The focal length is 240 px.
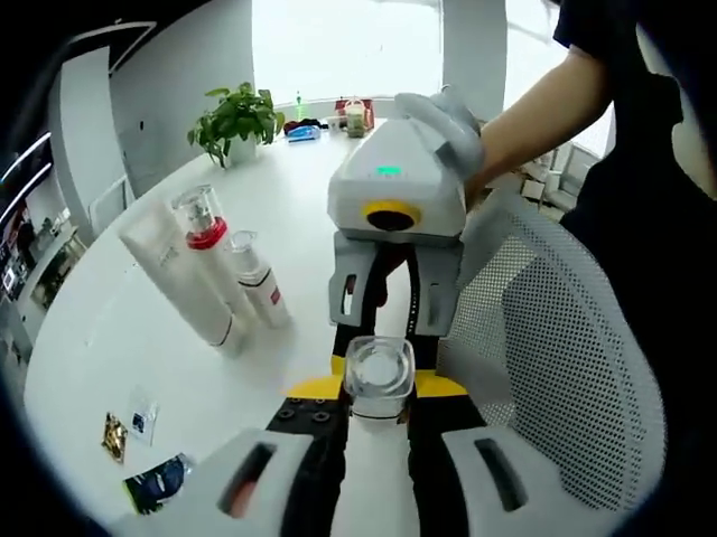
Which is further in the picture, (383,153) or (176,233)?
(176,233)

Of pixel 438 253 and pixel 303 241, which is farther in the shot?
pixel 303 241

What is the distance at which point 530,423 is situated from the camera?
0.439ft

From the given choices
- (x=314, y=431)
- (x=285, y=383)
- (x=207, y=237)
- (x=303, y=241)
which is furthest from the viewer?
(x=303, y=241)

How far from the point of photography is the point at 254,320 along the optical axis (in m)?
0.266

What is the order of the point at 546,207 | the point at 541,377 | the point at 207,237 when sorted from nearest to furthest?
the point at 541,377
the point at 207,237
the point at 546,207

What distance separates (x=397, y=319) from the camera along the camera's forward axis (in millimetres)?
271

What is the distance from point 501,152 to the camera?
0.191 metres

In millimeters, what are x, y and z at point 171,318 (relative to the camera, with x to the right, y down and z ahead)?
(-285, 75, 262)

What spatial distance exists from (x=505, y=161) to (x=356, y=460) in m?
0.321

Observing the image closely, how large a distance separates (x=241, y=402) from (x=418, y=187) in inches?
9.76

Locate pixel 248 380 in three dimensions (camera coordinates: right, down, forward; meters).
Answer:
(-0.123, 0.121, 0.211)

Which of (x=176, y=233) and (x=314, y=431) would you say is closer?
(x=314, y=431)

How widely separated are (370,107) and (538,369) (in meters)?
1.307

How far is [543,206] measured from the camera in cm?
182.5

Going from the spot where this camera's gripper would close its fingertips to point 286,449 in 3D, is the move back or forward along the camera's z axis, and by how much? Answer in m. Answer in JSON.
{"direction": "back", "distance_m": 0.076}

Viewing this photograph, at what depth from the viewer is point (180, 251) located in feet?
0.507

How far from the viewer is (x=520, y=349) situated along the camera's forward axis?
0.558 feet

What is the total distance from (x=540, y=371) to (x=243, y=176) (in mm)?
845

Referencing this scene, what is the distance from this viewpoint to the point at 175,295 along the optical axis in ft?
0.482

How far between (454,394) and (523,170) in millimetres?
2532

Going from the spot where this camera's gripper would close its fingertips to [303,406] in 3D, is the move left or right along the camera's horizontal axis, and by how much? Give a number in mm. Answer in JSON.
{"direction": "left", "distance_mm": 20}

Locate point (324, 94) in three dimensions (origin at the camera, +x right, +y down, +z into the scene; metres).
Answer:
(-0.372, -1.667, 1.805)

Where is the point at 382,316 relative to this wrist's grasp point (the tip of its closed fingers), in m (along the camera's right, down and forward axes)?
(0.026, 0.006, 0.150)

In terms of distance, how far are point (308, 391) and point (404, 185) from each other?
0.314 feet

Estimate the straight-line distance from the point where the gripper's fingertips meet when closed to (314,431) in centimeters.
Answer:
6.4

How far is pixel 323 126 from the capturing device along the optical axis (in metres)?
1.179
